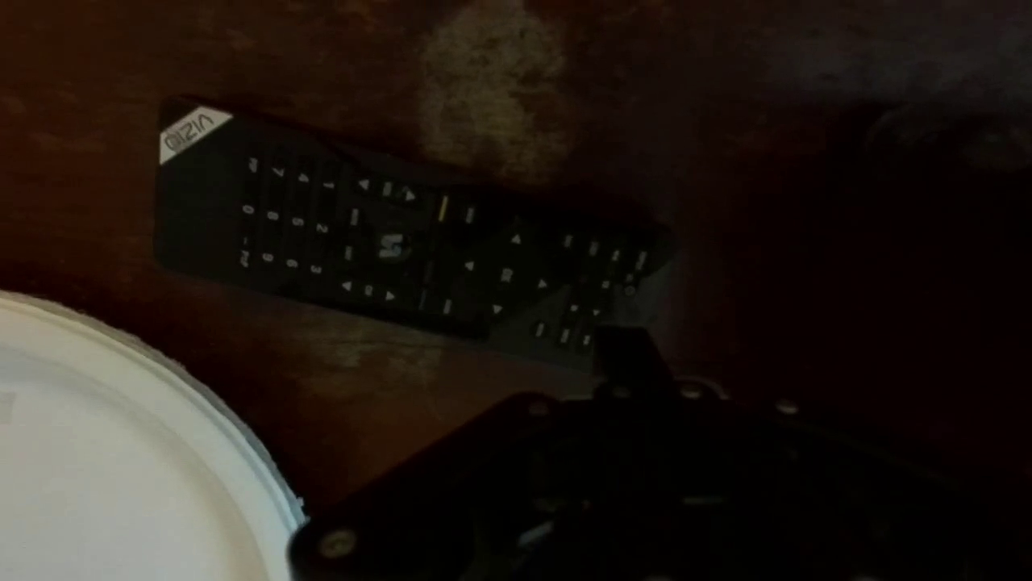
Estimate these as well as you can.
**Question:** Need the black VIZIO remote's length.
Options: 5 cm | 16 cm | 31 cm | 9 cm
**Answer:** 16 cm

